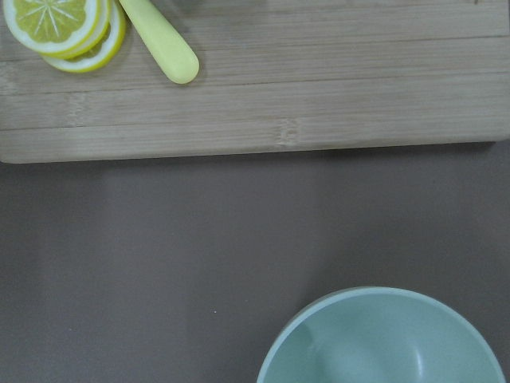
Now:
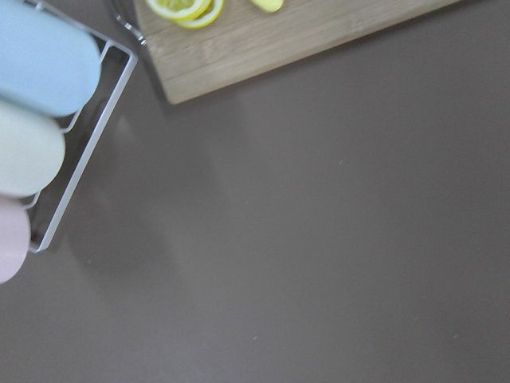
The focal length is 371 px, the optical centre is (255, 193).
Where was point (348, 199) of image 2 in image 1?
[217, 365]
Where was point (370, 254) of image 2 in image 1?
out of view
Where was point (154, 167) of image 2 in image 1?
out of view
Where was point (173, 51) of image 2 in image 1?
[28, 93]
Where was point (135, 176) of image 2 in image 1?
out of view
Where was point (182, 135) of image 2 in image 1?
[15, 207]
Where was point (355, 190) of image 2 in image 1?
[229, 355]
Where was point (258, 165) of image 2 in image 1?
[107, 281]
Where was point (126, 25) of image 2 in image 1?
out of view
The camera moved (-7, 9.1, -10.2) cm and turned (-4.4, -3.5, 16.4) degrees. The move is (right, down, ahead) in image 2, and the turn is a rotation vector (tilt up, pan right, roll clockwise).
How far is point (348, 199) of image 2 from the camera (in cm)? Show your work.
Same point in image 1: (217, 365)
Lens distortion: small
Without the rotation = (217, 365) rotated by (4.4, 3.5, -16.4) degrees = (285, 332)
Parallax in y = 332 - 199 = 133 px
Pixels from centre = 332 - 193 = 139 px
Depth = (focal length * move down - pixels from centre * move ahead) / parallax = (371 * 9.1 - 139 * (-10.2)) / 133 = (3376.1 - (-1417.8)) / 133 = 4793.9 / 133 = 36.0 cm
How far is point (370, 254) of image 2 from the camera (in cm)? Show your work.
Same point in image 1: out of view, so can't triangulate
Estimated depth ≈ 36.3 cm
